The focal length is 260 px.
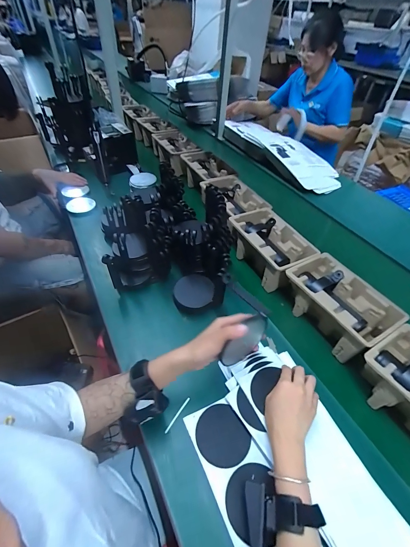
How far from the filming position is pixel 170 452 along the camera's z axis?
439 millimetres

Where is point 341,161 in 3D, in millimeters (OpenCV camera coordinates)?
(1095, -902, 2065)

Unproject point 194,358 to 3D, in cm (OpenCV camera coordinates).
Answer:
(-1.5, 13.0, 39.1)

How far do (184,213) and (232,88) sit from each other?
4.388ft

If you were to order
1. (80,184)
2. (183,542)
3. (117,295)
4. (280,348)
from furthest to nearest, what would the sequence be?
(80,184), (117,295), (280,348), (183,542)

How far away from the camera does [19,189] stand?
3.418ft

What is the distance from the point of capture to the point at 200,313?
1.939ft

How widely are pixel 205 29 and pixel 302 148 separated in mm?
952

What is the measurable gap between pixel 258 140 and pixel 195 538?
4.563 ft

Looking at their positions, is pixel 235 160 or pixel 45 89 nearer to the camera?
pixel 235 160

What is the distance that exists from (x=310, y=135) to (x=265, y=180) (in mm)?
456

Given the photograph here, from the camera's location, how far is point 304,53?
4.499 feet

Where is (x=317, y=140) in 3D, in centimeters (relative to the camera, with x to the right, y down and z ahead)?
(62.9, -74.9, 144.5)

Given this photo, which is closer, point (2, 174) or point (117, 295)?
point (117, 295)

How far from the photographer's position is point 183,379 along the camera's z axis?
0.514m

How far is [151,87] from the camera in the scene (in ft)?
6.905

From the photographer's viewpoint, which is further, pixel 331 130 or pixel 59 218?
pixel 331 130

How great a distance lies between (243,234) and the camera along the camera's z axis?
2.302 ft

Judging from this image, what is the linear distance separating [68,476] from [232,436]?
27.5cm

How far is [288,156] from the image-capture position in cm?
120.0

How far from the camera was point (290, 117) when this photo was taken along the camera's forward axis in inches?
55.83

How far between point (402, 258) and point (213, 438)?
86.5 centimetres

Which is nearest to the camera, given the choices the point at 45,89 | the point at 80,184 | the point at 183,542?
the point at 183,542
